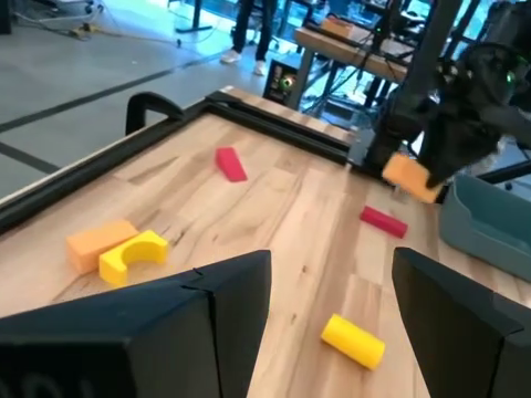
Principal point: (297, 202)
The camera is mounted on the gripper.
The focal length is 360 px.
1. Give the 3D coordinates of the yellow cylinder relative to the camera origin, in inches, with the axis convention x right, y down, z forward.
2.1, 5.5, 14.1
